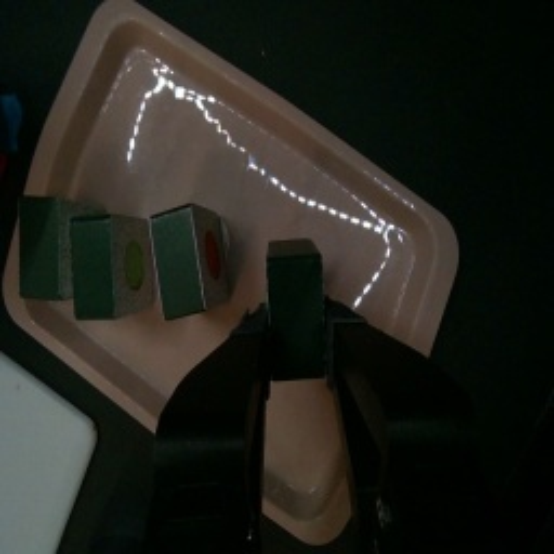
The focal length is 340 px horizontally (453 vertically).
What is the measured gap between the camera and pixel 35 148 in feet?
0.64

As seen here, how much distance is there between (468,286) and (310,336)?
10.3 cm

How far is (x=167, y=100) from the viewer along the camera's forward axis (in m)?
0.19

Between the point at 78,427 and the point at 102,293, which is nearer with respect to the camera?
the point at 102,293

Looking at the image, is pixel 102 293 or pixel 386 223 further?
pixel 386 223

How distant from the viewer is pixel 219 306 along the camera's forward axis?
7.38 inches

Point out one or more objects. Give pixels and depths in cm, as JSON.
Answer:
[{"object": "pink tray", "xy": [325, 154], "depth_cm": 17.6}]

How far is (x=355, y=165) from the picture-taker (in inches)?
6.81

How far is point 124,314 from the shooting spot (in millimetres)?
160

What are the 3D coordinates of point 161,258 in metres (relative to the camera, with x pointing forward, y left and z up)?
(0.148, 0.052, 0.006)

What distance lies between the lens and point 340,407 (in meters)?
0.12

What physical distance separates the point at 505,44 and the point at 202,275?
0.580 feet

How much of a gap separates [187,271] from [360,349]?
82 mm

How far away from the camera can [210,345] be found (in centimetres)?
18.8

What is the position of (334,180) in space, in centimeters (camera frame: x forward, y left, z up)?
(18.1, -2.9, 3.9)

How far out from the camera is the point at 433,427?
0.233 feet

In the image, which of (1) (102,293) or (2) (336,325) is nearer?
(2) (336,325)

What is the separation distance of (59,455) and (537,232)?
0.918 feet
